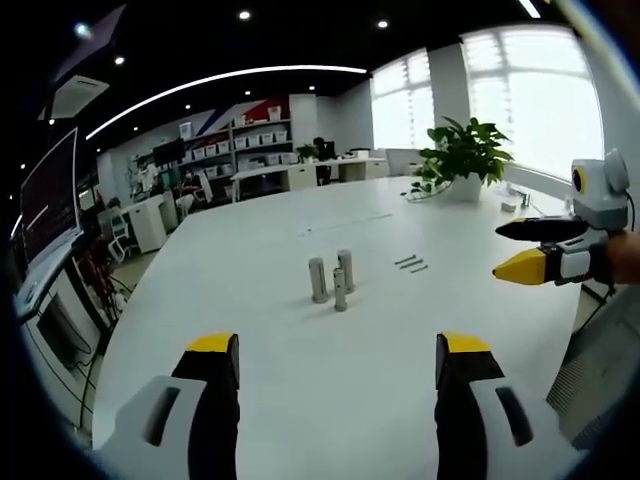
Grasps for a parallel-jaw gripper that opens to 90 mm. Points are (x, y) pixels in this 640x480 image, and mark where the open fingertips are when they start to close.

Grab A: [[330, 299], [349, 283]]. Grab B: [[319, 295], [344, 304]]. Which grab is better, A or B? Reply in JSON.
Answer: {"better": "A", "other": "slips"}

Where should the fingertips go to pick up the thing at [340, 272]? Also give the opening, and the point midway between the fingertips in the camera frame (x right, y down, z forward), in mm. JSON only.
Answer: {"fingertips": [[329, 301], [348, 280]], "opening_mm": 51, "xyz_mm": [9, 60, 271]}

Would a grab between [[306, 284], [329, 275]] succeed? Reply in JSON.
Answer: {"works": true}

